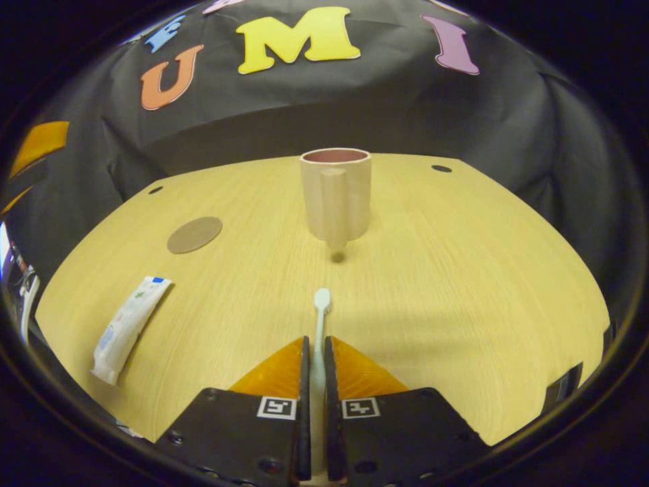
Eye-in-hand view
What's the 3D distance the toothbrush at (x=320, y=318) to the worktop at (x=460, y=270)?
157 mm
What's the 3D distance the round brown coaster at (x=195, y=235) to the cup at (x=337, y=195)?
234 mm
What's the 3D distance pixel (x=370, y=147) to pixel (x=169, y=274)?
611 mm
